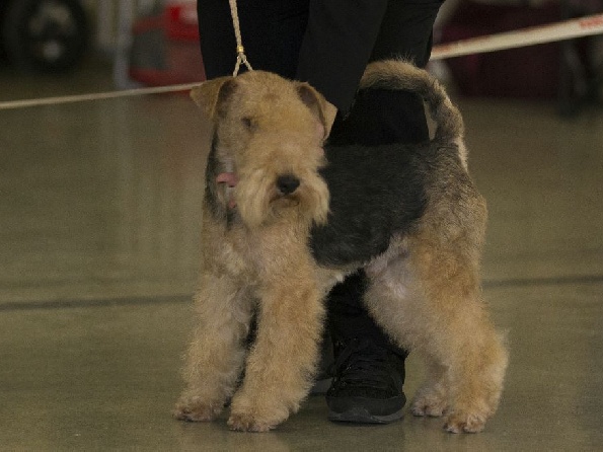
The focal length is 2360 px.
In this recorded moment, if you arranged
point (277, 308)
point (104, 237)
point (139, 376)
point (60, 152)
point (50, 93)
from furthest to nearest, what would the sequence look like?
1. point (50, 93)
2. point (60, 152)
3. point (104, 237)
4. point (139, 376)
5. point (277, 308)

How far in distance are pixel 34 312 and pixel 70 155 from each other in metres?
5.08

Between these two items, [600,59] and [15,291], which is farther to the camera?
[600,59]

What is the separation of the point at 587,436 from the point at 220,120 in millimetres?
1036

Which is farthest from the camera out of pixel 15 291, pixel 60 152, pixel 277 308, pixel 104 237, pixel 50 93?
pixel 50 93

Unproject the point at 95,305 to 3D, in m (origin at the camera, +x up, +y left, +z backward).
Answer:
(-0.24, 0.62, -7.07)

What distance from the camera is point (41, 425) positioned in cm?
511

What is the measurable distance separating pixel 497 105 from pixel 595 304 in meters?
8.61

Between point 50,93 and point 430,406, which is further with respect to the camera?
point 50,93

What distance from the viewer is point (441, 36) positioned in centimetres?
1604

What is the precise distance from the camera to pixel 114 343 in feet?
20.8

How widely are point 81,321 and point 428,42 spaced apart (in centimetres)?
158

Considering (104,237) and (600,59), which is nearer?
(104,237)

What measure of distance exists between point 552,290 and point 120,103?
26.8ft

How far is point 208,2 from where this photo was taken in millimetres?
5391

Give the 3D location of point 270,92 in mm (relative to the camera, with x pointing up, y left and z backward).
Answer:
(260, 61, -4613)

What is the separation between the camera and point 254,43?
5.36 m

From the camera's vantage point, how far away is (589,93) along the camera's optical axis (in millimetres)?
14929

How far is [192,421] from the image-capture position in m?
5.12

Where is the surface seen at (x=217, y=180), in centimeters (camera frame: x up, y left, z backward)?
(9, 17, -480)

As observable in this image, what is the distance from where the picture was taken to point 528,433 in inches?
198

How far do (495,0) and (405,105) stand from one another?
40.9 feet

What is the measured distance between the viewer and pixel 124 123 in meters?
13.9
